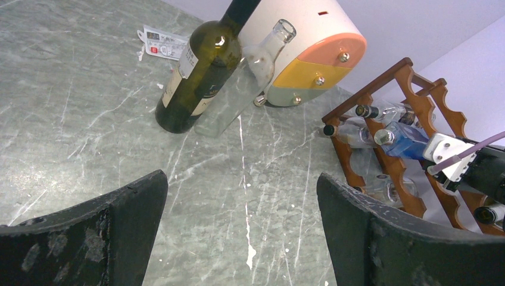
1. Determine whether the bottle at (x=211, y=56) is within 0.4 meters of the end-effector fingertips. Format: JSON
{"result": true}
